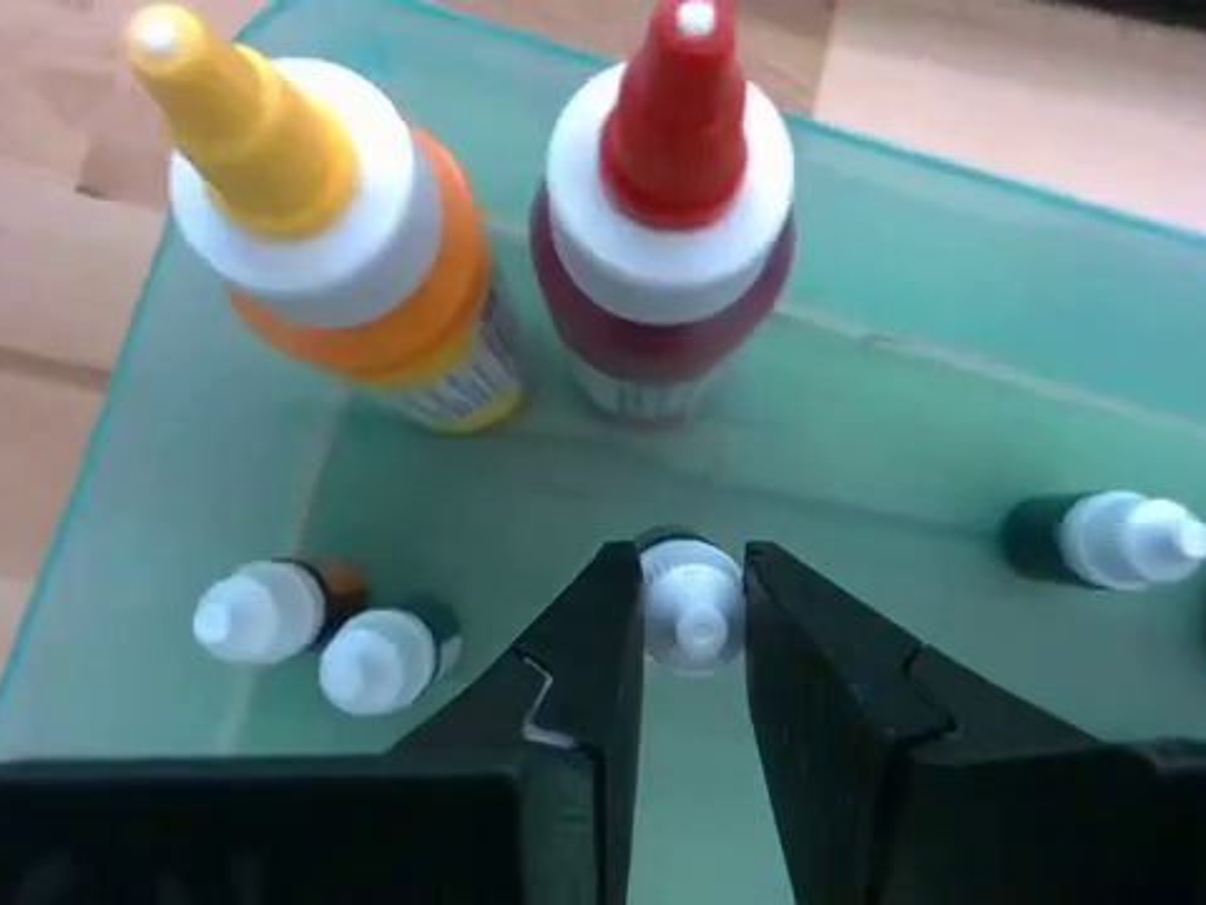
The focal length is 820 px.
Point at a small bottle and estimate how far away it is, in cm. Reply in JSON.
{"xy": [1116, 541], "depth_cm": 14.0}
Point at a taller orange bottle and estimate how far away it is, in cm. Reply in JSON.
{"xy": [322, 204], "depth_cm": 8.4}
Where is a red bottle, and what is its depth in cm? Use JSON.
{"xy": [664, 235], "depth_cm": 8.7}
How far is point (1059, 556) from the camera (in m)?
0.155
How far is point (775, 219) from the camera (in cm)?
8.9
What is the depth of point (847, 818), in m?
0.072
